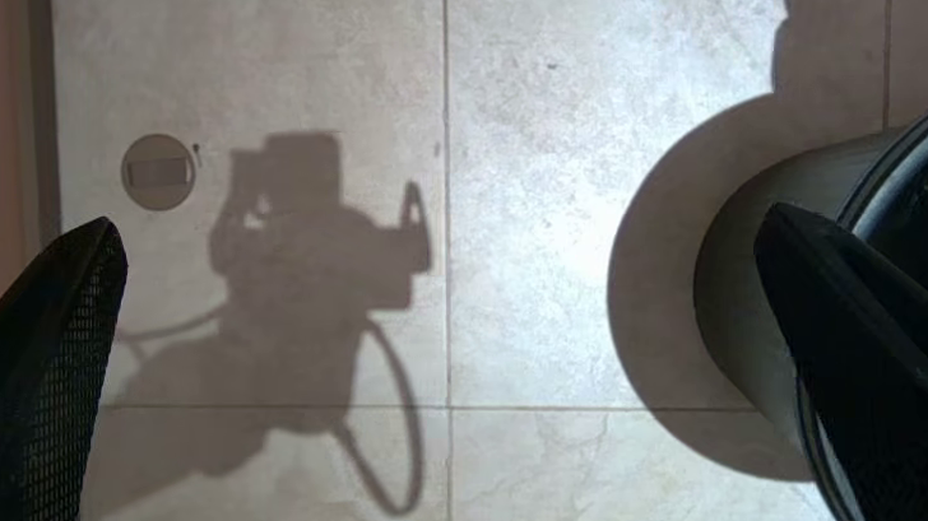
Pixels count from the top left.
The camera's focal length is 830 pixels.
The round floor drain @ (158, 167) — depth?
Approximately 63.9 cm
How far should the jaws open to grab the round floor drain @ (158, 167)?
Approximately 5.8 cm
